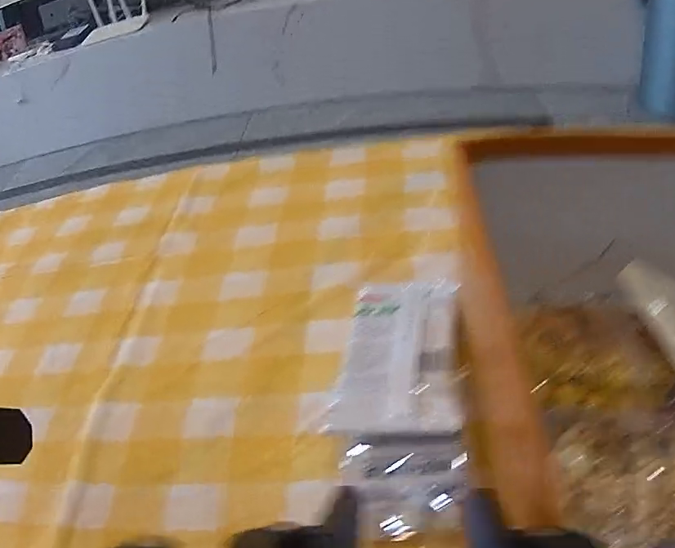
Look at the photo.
Query: closest to cam between the surface at column 538, row 367 and the surface at column 155, row 165?
Result: the surface at column 538, row 367
Query: Depth to the surface at column 277, row 4, please. Give it in m. Roughly is fine.
Result: 1.5 meters
Query: The surface at column 277, row 4 from the surface at column 538, row 367, distance in m? Roughly is fine.
Result: 1.5 meters
Query: depth of the surface at column 91, row 193
Give it in m. Roughly is fine.
Result: 0.6 meters
Query: Is the surface at column 634, row 425 further away from the camera than the surface at column 526, row 21?
Result: nope
Query: At what distance from the camera does the surface at column 447, row 11 appear in m? Roughly is fine.
Result: 1.5 meters
Query: I need the actual distance from the surface at column 447, row 11 to the surface at column 155, row 165, not the on-screen one. Give it in m. Roughly is fine.
Result: 0.8 meters
